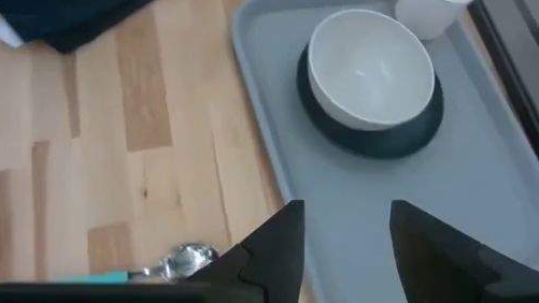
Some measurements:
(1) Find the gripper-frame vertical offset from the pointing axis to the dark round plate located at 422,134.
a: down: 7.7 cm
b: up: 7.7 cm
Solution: a: down: 7.7 cm
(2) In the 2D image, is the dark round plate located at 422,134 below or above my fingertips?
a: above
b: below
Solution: a: above
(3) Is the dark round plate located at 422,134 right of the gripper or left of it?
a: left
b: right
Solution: b: right
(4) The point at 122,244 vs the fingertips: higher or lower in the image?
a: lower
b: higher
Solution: a: lower
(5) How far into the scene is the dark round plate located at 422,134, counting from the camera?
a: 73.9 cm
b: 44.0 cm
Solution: b: 44.0 cm
